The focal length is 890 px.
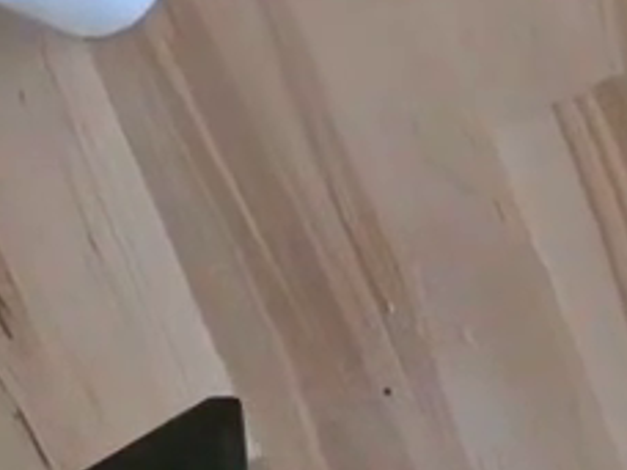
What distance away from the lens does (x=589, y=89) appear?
222mm

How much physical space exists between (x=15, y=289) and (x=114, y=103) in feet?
0.187

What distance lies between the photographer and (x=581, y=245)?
223 mm

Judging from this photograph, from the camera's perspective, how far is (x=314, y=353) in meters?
0.236

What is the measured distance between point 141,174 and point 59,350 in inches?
2.07

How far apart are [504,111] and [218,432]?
15.2cm

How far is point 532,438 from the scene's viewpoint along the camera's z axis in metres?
0.226

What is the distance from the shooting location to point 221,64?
23.8 cm

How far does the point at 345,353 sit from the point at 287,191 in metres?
0.045

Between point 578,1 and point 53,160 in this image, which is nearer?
point 578,1

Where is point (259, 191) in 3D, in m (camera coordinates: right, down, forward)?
(-0.013, -0.011, 0.237)

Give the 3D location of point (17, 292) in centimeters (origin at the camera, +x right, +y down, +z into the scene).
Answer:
(-7.8, 1.6, 24.9)

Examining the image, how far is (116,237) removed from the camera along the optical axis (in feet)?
0.801

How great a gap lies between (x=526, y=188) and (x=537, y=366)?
0.046 meters

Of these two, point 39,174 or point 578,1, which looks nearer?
point 578,1

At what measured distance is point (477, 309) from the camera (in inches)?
8.97

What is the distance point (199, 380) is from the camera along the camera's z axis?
9.50 inches

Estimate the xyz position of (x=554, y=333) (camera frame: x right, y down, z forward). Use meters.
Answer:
(0.063, 0.026, 0.225)

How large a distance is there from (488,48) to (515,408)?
0.093 meters

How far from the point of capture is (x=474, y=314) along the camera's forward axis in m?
0.228
